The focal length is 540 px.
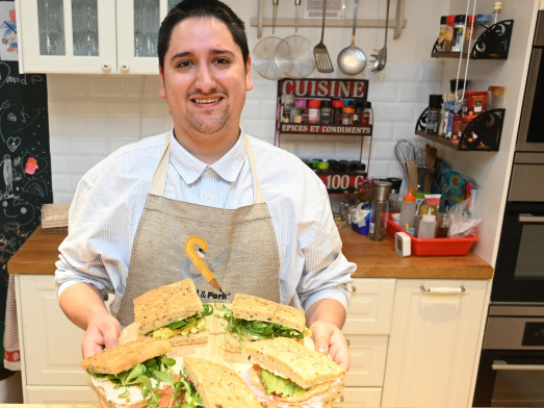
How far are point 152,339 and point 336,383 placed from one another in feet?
1.39

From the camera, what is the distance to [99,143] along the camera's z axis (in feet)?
9.68

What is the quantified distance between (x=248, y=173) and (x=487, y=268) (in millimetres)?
1404

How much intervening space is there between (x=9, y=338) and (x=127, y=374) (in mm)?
1735

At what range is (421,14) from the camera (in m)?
2.95

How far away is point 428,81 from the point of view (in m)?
3.04

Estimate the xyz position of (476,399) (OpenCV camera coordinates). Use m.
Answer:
(1.01, 0.97, 2.75)

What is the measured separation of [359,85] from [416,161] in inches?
21.6

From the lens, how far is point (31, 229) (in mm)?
3021

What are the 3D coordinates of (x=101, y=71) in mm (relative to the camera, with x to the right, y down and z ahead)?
(-782, -608, 2451)

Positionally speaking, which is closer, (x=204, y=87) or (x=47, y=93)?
(x=204, y=87)

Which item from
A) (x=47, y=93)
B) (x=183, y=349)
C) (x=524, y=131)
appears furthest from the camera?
(x=47, y=93)

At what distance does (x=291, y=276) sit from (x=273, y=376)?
21.0 inches

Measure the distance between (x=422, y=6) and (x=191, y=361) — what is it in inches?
96.3

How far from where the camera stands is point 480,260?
262 centimetres

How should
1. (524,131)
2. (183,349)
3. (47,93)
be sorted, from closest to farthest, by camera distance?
(183,349)
(524,131)
(47,93)

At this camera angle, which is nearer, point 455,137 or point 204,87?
point 204,87

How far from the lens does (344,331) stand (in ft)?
8.40

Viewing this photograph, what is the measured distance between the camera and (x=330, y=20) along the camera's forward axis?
114 inches

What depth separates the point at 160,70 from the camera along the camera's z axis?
5.40 ft

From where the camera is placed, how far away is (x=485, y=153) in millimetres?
2624

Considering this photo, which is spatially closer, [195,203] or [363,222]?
[195,203]

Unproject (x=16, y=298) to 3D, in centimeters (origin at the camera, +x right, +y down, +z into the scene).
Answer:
(-119, 44, 245)
